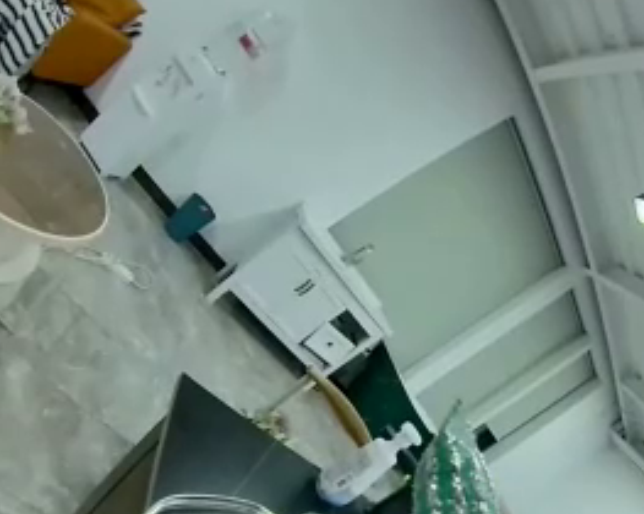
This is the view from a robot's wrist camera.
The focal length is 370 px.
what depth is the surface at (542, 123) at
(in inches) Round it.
Its depth is about 107 inches.
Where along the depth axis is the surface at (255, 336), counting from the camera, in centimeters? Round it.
Maybe 265 centimeters.
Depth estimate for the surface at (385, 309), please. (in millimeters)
It's 3189 millimeters away.
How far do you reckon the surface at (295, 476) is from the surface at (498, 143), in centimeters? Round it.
It comes to 304 centimeters.
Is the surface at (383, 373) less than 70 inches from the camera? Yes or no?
No
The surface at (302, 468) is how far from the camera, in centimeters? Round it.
Depth: 49 centimeters.
